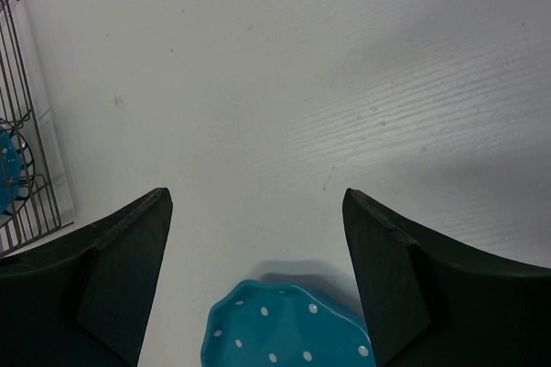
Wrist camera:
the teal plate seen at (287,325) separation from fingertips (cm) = 18.1
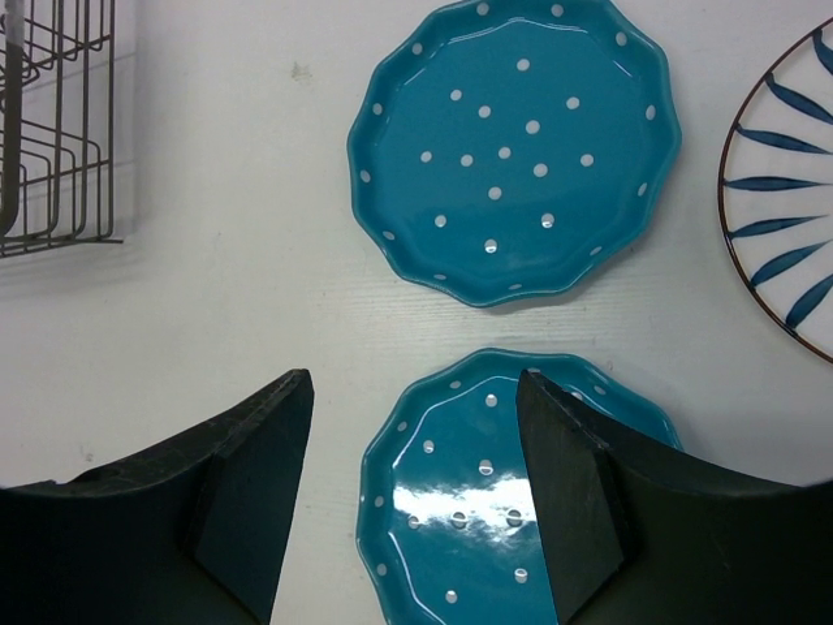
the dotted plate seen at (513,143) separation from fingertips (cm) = 21.3
